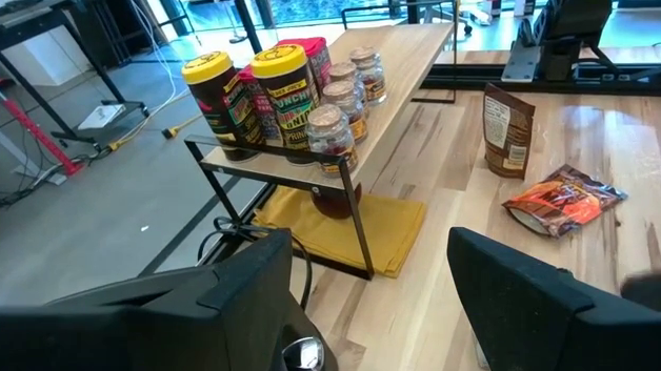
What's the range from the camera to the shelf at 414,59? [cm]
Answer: Looks like 47.7 centimeters.
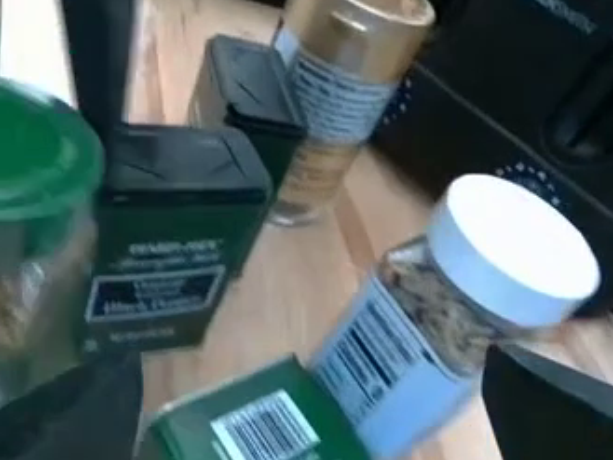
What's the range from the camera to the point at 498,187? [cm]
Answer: Looks like 17.6 centimeters.
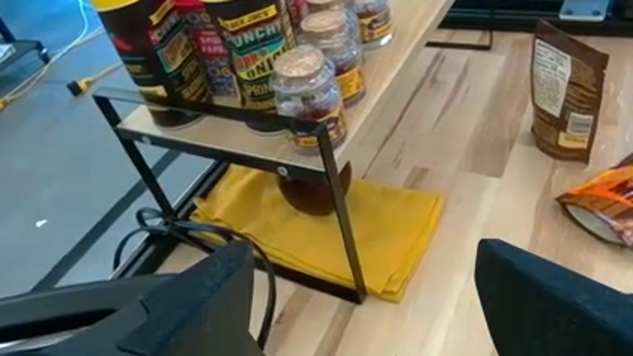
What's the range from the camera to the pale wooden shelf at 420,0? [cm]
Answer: Looks like 44.3 centimeters.
